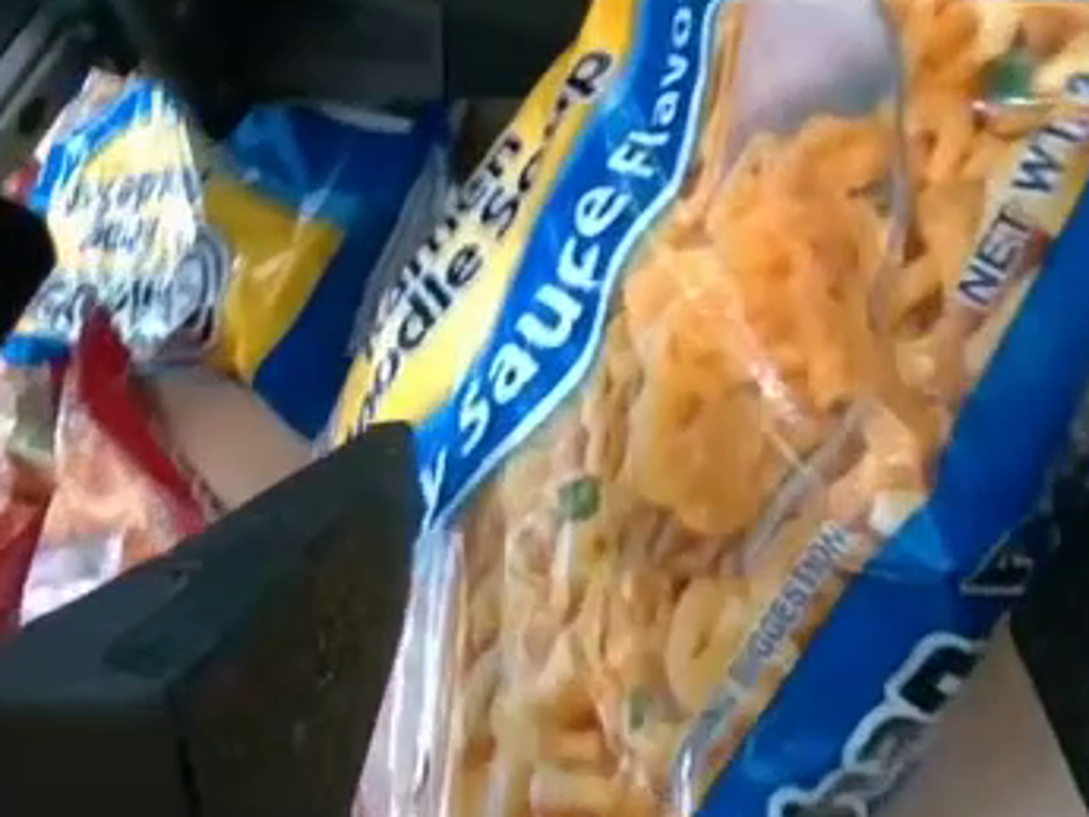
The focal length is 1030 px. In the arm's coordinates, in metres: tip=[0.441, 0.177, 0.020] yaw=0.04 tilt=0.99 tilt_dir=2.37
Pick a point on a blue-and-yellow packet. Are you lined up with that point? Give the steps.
Blue-and-yellow packet: at (945, 105)
Going straight down, the gripper lands at: (706, 471)
Error right in the picture ≈ 0.035 m
Error up in the picture ≈ 0.028 m
Picture right, in the arm's axes = (cos(yaw), sin(yaw)) = (cos(0.04), sin(0.04)) = (0.999, 0.040)
Picture up, in the arm's axes = (-sin(yaw), cos(yaw)) = (-0.040, 0.999)
Move = error right × picture right + error up × picture up = 0.035 × (0.999, 0.040) + 0.028 × (-0.040, 0.999) = (0.034, 0.029) m
Target = tip + move = (0.441, 0.177) + (0.034, 0.029) = (0.475, 0.206) m
Length of the move = √(0.034² + 0.029²) = 0.045 m
Lined up (within 0.02 m)? 0.045 ≥ 0.02, so no
